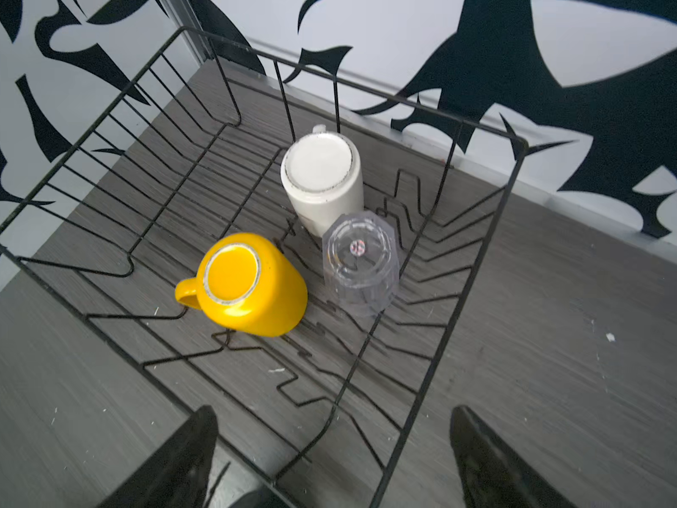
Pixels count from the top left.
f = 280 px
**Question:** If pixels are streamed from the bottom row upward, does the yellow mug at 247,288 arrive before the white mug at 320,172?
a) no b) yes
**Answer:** b

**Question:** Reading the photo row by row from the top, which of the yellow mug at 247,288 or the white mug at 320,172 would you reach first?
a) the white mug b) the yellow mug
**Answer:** a

